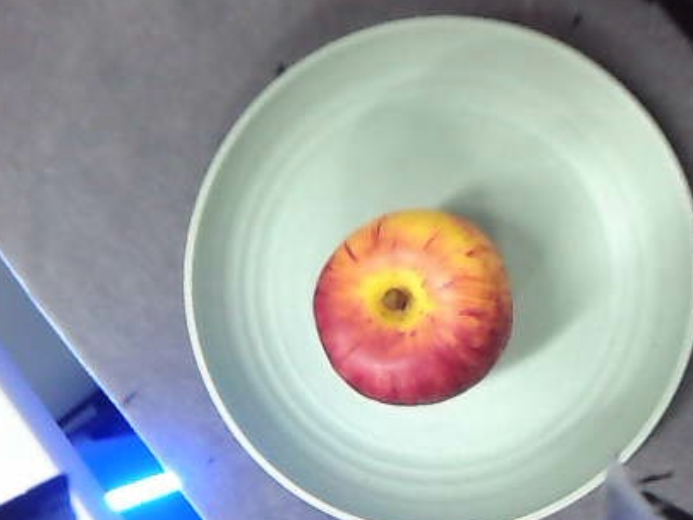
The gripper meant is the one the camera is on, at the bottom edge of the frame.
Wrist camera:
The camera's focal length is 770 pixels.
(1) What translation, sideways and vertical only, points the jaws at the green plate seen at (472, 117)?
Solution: 5.0 cm to the right and 4.7 cm up, then it's aligned.
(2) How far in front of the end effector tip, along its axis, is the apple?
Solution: It's 13.0 cm.
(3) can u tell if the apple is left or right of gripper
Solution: Going by the photo, right.
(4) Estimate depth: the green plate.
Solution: Somewhere near 30.4 cm.
